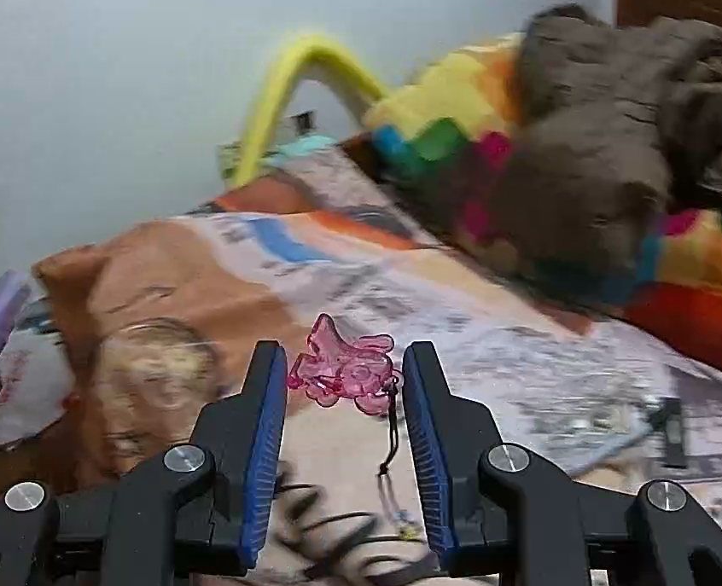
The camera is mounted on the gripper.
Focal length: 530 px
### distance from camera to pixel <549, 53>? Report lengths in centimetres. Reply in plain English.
The scene depth at pixel <549, 53> is 67.3 cm.

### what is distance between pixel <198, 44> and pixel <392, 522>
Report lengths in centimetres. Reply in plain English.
The direct distance between pixel <198, 44> and pixel <392, 522> works out to 121.4 cm.

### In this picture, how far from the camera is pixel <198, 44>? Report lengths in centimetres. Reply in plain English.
The distance from the camera to pixel <198, 44> is 117.8 cm.

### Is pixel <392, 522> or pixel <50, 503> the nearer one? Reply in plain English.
Of pixel <392, 522> and pixel <50, 503>, the lower depth value goes to pixel <50, 503>.

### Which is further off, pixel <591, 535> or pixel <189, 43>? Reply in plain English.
Of pixel <591, 535> and pixel <189, 43>, the one farther from the camera is pixel <189, 43>.

